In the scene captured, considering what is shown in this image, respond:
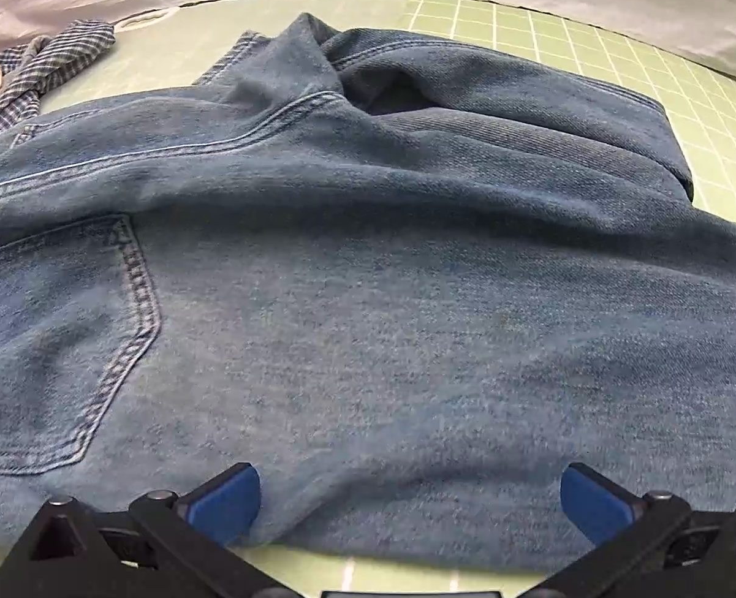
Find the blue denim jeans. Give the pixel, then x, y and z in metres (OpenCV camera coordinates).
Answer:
(411, 312), at (0.019, 0.006, 0.198)

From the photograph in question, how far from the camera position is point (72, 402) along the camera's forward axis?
0.166m

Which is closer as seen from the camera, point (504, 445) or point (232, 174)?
point (504, 445)

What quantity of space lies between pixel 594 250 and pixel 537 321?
0.172ft

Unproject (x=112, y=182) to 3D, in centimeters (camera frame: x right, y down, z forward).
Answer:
(-12.4, -6.0, 19.4)

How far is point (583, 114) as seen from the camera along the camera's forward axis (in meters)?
0.220

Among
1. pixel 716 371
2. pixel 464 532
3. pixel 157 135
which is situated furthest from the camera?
pixel 157 135

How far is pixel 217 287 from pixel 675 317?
0.745 ft

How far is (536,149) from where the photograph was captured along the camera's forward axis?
0.216 m

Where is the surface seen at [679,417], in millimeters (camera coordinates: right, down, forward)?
(146, 52, 174)

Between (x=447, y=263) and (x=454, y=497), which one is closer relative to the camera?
(x=454, y=497)

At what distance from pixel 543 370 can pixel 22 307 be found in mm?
253

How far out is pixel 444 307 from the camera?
0.659 ft

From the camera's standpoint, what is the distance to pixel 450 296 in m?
0.204

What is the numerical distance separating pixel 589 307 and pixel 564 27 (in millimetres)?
378

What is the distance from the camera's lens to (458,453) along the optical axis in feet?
0.529

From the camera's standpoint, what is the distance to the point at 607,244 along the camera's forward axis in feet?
0.690

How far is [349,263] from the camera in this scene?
0.673 ft
